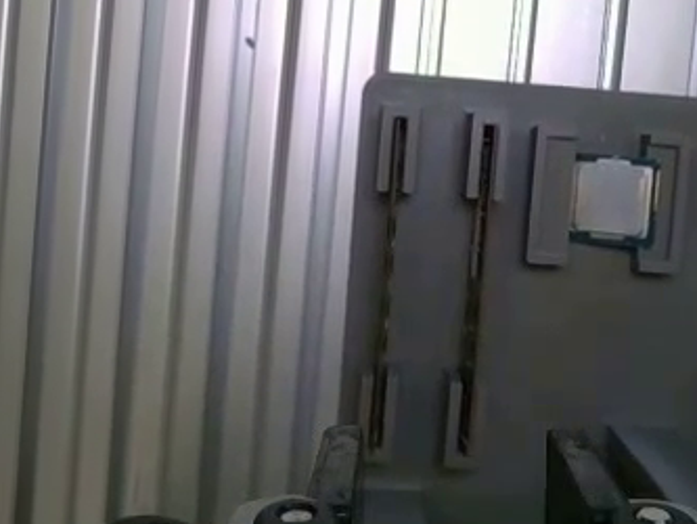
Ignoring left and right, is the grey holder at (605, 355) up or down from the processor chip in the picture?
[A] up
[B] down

B

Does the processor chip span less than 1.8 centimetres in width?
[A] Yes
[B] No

B

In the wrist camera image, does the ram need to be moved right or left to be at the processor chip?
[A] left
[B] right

B

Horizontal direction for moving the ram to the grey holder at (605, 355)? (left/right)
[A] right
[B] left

A

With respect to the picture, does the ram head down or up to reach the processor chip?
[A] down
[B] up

B

